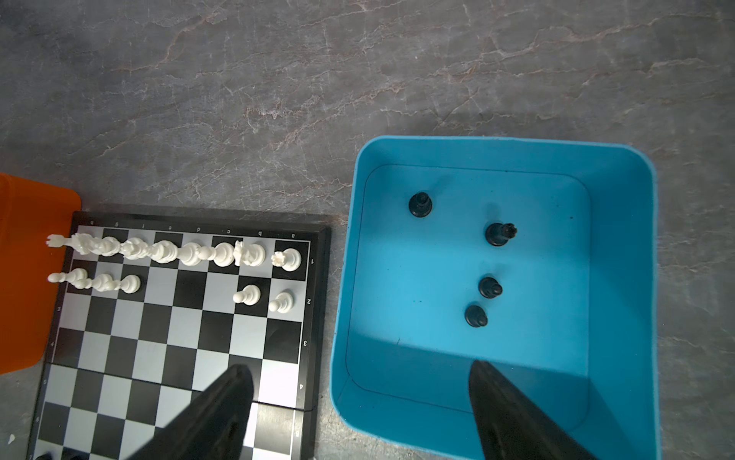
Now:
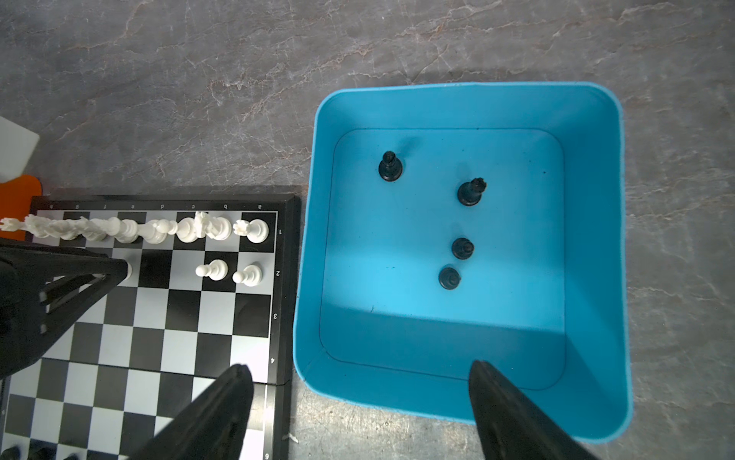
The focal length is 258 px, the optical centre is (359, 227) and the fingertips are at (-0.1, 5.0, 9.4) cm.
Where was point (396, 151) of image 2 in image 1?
[428, 191]
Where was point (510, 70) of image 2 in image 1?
[540, 116]
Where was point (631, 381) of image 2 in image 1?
[658, 429]
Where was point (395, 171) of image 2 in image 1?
[426, 209]
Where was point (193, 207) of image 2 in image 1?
[229, 232]
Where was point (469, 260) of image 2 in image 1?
[496, 300]
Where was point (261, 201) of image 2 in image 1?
[295, 230]
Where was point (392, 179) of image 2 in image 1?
[421, 215]
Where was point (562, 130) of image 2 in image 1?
[591, 180]
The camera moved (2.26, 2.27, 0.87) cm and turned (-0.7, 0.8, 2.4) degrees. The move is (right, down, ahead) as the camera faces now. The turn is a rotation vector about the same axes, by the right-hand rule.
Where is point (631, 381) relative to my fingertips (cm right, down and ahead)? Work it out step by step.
In image 1: (658, 429)
Lens distortion: small, but non-square pixels can throw off triangulation
Estimated depth ≈ 12.8 cm
Right of the camera ≈ 13.6 cm
Down from the camera ≈ 7.2 cm
From the fingertips = (right, down, depth) − fingertips = (13.6, 7.2, 12.8) − (-0.1, 5.0, 9.4) = (13.7, 2.2, 3.4) cm
Would the fingertips close on that exact spot? no
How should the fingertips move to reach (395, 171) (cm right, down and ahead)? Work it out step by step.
In image 1: (426, 209)
Lens distortion: small, but non-square pixels can throw off triangulation
Estimated depth ≈ 20.7 cm
Right of the camera ≈ 2.9 cm
Down from the camera ≈ -4.2 cm
From the fingertips = (right, down, depth) − fingertips = (2.9, -4.2, 20.7) − (-0.1, 5.0, 9.4) = (3.0, -9.2, 11.3) cm
Would the fingertips close on that exact spot? no
